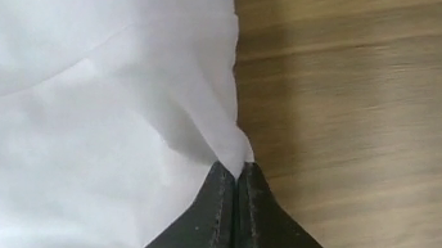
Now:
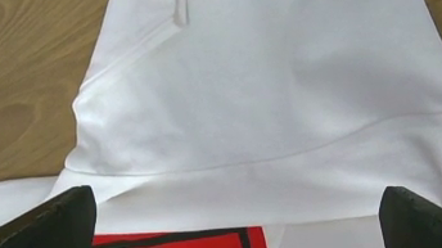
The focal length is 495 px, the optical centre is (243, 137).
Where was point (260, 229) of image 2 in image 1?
out of view
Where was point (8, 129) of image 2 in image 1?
out of view
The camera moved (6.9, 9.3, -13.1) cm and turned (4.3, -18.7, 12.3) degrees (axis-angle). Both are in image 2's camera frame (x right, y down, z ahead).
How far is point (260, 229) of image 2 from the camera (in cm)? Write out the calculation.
Match in image 1: out of view, so can't triangulate
Estimated depth ≈ 29.8 cm
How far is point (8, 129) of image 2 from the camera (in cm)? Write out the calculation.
Match in image 1: out of view, so can't triangulate
Estimated depth ≈ 35.1 cm
